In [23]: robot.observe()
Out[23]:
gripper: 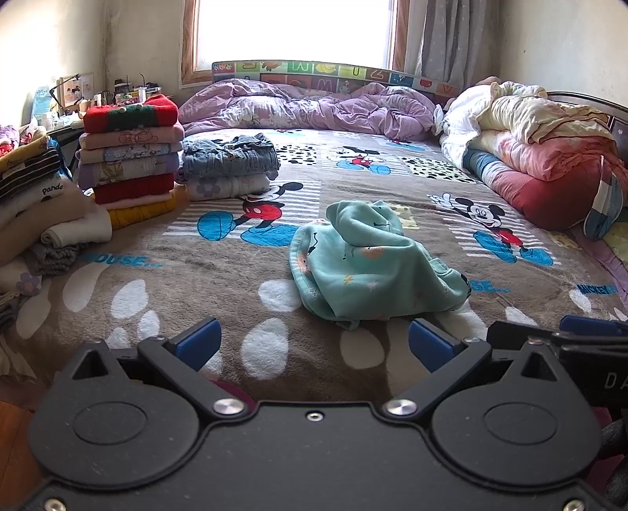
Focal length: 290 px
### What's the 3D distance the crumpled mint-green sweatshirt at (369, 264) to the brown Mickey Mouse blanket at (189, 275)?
About 27.6cm.

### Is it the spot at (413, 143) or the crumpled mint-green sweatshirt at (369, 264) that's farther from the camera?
The spot at (413, 143).

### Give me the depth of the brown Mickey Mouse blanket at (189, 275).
About 42.9cm.

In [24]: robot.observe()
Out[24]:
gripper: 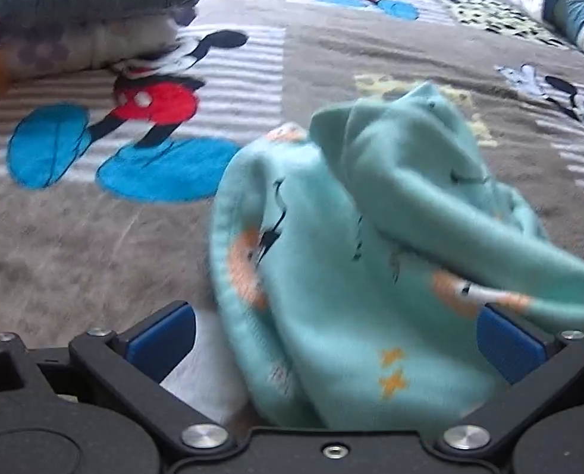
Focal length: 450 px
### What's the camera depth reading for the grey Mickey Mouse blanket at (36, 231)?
About 27.1cm.

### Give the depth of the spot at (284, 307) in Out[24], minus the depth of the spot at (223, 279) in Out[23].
-22.1cm.

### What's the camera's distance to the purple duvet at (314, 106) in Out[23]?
About 155.0cm.

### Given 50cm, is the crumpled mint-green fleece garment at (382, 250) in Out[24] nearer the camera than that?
Yep.

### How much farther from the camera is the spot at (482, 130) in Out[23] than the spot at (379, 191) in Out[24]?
82.0cm.

